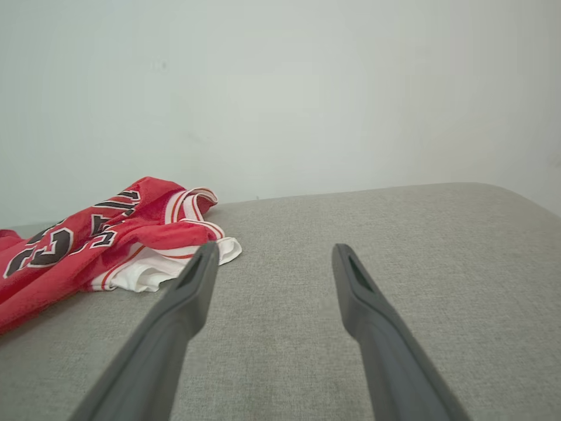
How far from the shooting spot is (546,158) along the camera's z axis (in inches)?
26.67

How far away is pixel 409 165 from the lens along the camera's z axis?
697mm

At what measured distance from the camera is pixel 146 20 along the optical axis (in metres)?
0.577

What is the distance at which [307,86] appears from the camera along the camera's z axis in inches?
24.56

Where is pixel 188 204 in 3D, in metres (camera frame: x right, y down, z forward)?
(-0.118, -0.008, 0.366)

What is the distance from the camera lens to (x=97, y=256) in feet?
0.920

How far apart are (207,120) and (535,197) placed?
33.55 inches

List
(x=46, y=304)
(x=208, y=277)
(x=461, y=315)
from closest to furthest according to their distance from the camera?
(x=208, y=277) < (x=461, y=315) < (x=46, y=304)

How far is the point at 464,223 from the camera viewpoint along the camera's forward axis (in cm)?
33.4

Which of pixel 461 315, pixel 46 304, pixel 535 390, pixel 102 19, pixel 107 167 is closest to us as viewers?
pixel 535 390

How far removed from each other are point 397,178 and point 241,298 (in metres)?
0.584

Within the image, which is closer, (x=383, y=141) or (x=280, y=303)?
(x=280, y=303)

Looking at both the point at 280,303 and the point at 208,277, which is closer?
the point at 208,277

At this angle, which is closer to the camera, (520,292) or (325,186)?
(520,292)

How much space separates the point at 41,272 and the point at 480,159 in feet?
2.752

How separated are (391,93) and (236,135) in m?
0.357

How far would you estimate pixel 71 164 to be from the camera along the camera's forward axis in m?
0.731

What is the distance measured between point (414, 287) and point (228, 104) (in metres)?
0.553

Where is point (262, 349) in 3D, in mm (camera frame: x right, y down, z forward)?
(-14, 101, 209)

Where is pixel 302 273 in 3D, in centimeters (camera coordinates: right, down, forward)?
(2.0, 6.0, 27.3)

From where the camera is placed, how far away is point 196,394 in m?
0.187

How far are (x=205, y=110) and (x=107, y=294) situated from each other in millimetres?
489

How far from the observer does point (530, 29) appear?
1.818ft
